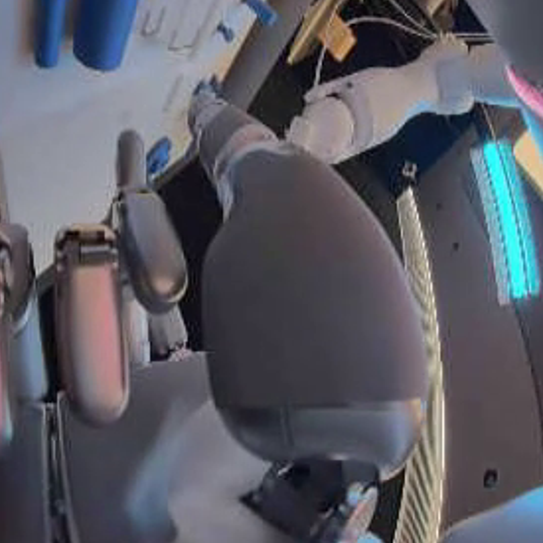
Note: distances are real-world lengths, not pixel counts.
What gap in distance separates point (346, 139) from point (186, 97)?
262mm

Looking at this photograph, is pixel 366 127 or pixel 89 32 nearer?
pixel 89 32

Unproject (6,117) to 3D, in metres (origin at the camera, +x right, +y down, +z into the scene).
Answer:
(-0.149, -0.066, 0.088)

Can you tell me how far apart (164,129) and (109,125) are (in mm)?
134

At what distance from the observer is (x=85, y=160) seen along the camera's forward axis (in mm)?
197

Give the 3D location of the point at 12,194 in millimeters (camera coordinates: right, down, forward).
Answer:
(-190, -38, 130)

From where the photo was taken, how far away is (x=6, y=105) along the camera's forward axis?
0.08m

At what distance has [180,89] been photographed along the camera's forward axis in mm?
277

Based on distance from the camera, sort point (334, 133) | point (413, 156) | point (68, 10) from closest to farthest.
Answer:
point (68, 10) → point (334, 133) → point (413, 156)

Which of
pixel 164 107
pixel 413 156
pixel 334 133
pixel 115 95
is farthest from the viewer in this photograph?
pixel 413 156

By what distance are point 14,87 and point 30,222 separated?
12.7cm

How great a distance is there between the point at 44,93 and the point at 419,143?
3337mm

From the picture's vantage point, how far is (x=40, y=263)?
0.770 feet

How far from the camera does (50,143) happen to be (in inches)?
5.44

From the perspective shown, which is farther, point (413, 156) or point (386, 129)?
point (413, 156)

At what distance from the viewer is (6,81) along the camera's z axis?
0.07 m

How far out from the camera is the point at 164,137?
33.9 cm

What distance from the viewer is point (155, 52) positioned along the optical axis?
0.18 meters

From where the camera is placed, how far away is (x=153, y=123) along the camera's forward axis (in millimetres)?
278

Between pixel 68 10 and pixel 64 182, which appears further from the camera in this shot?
pixel 64 182

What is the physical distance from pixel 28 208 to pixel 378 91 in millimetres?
522

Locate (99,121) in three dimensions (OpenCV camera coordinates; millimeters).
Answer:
(-145, -102, 179)

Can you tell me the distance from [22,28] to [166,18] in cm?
11.0
